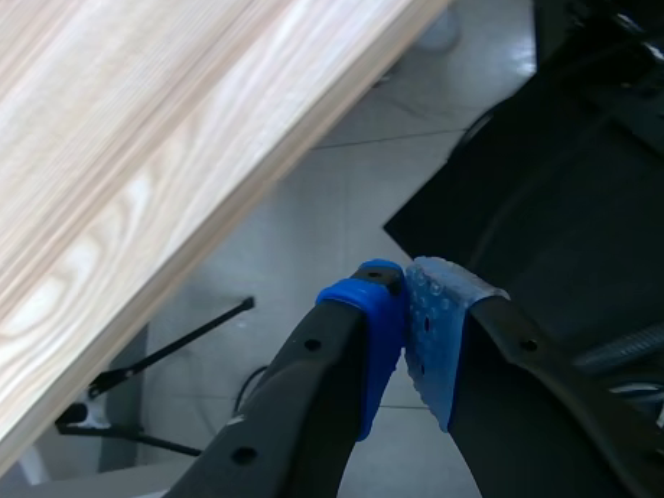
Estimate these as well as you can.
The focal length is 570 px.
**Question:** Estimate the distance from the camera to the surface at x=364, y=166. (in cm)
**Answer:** 101.6cm

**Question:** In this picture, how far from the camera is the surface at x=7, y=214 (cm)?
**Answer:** 23.6cm

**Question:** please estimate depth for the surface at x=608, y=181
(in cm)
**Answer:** 35.4cm

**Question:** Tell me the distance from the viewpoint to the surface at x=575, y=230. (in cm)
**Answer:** 35.7cm

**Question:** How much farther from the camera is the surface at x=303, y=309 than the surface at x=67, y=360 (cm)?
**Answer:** 79.3cm

